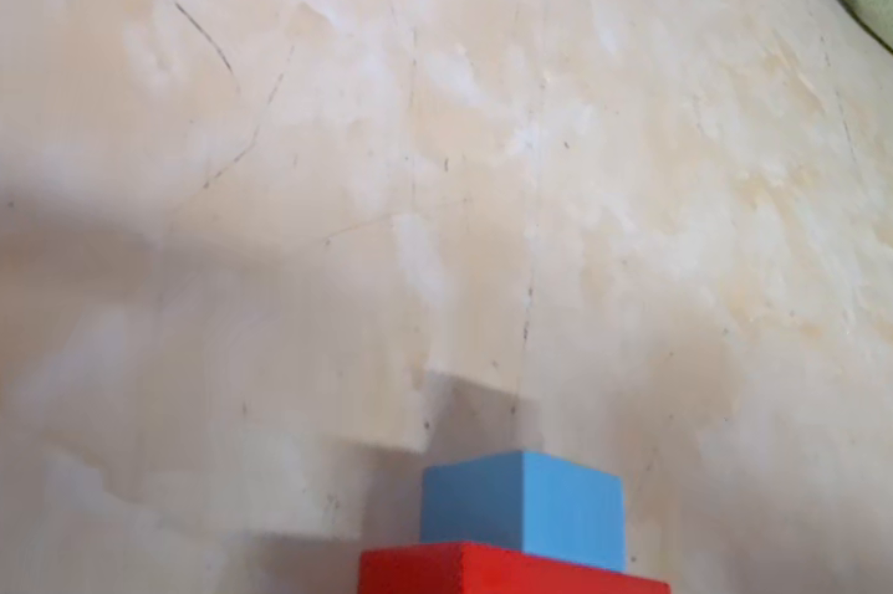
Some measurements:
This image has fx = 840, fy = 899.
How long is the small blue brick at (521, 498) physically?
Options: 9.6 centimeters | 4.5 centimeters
4.5 centimeters
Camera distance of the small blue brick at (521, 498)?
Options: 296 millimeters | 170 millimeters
170 millimeters
